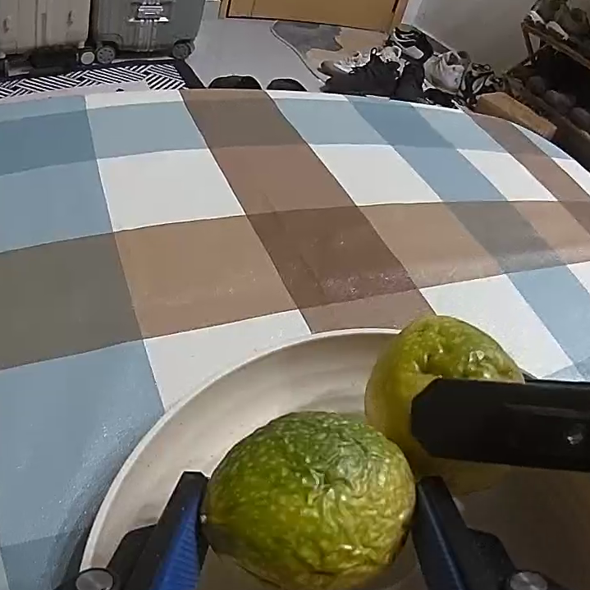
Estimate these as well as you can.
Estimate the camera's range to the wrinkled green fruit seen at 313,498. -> around 9.9cm
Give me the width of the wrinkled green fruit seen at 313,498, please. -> around 4.3cm
